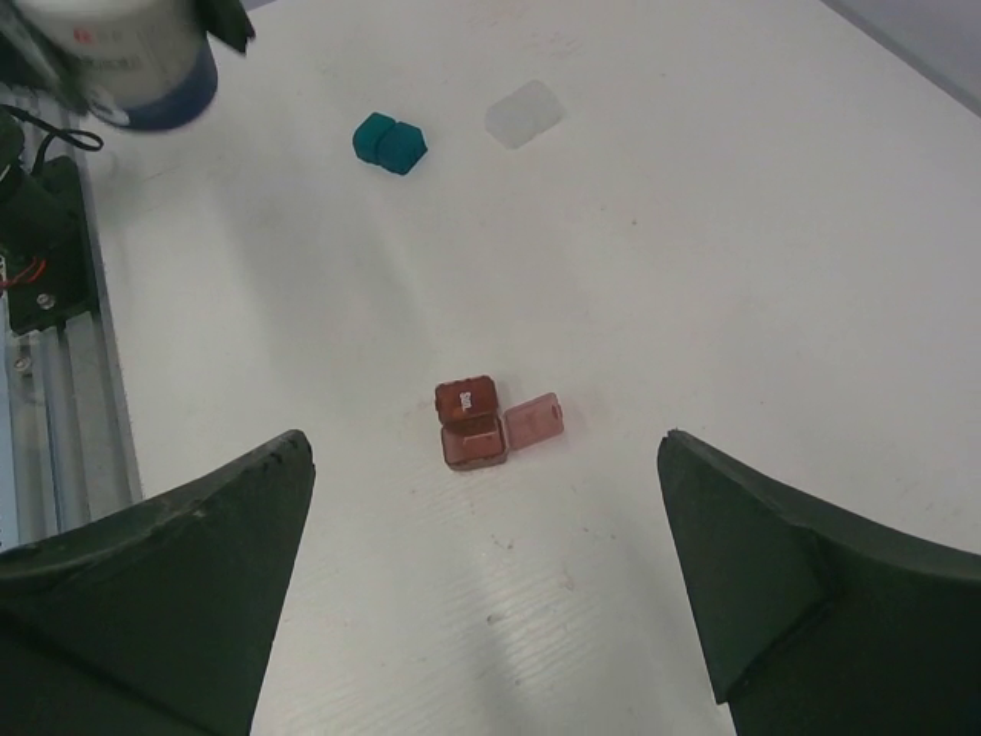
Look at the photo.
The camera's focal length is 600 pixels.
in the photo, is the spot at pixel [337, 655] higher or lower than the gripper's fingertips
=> Lower.
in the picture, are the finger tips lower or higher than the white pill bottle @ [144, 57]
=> Lower.
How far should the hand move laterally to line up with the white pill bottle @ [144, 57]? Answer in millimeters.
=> Left by 108 millimeters.
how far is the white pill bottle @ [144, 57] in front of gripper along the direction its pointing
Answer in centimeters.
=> 11.2 centimeters.
